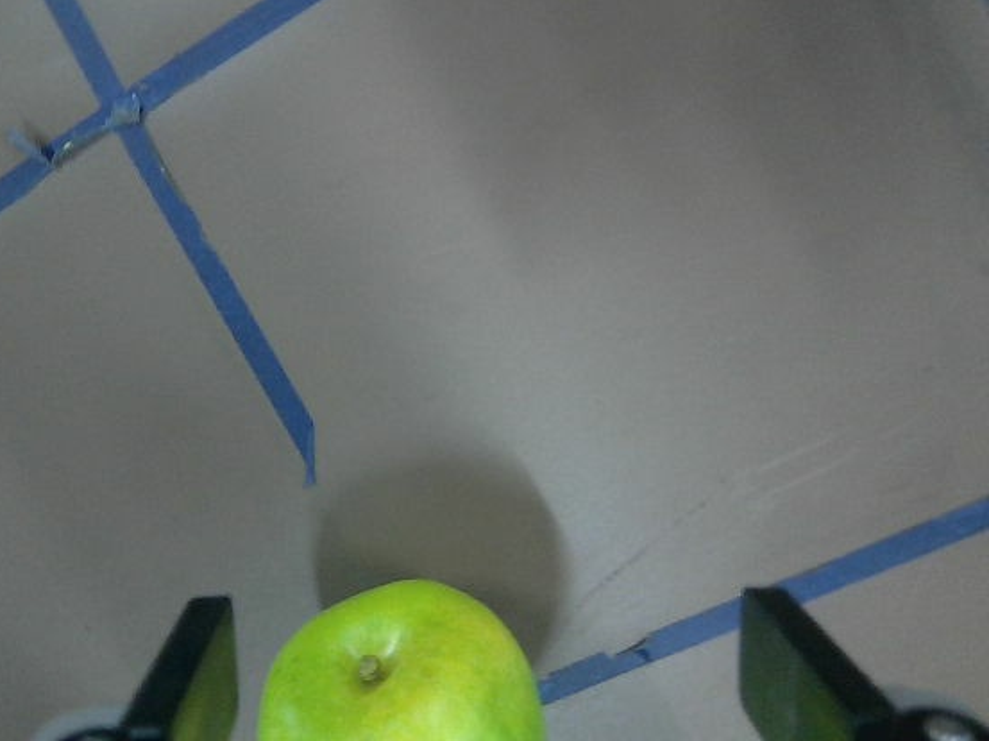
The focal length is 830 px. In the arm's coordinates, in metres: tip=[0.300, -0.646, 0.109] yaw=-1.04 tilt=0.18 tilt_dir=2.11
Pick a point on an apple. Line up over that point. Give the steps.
Apple: pixel (406, 661)
Going straight down, the gripper lands at: (519, 453)
Error right in the picture ~ -0.027 m
Error up in the picture ~ -0.047 m
Picture right, in the arm's axes = (cos(yaw), sin(yaw)) = (cos(-1.04), sin(-1.04)) = (0.506, -0.862)
Picture up, in the arm's axes = (-sin(yaw), cos(yaw)) = (0.862, 0.506)
Move = error right * picture right + error up * picture up = -0.027 * (0.506, -0.862) + (-0.047) * (0.862, 0.506) = (-0.054, -0.001) m
Goal = tip + move = (0.300, -0.646) + (-0.054, -0.001) = (0.246, -0.647) m
Length of the move = sqrt((-0.054)**2 + (-0.001)**2) = 0.054 m
Lined up before the move (within 0.02 m)? 0.054 >= 0.02, so no
